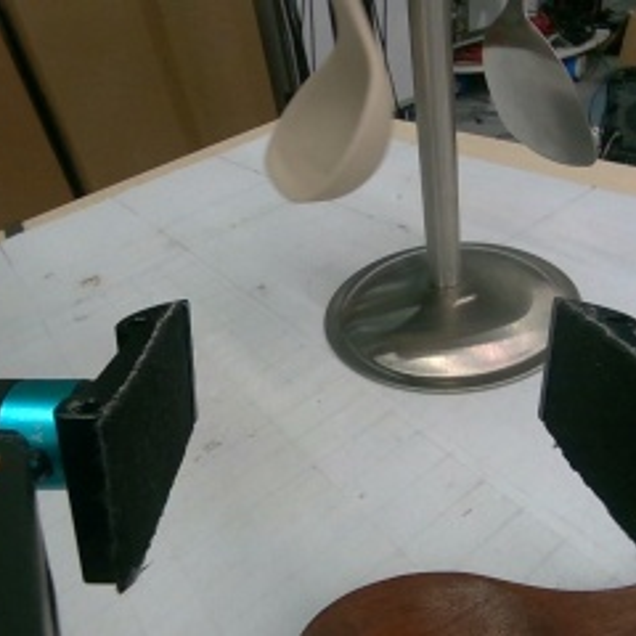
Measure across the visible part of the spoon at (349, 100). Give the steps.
Real span ≈ 7.7 cm
Edge pixels: (303, 199), (376, 43)
Span in pixels = √((376 − 303)² + (199 − 43)²) = 172 px
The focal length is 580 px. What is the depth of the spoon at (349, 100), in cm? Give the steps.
Depth = focal length × real span / span in pixels = 580 × 7.7 / 172 = 26.0 cm
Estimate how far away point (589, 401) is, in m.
0.088
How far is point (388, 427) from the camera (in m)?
0.276
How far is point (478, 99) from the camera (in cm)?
271.2
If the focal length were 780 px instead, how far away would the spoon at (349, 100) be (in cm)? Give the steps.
Depth = focal length × real span / span in pixels = 780 × 7.7 / 172 = 34.9 cm
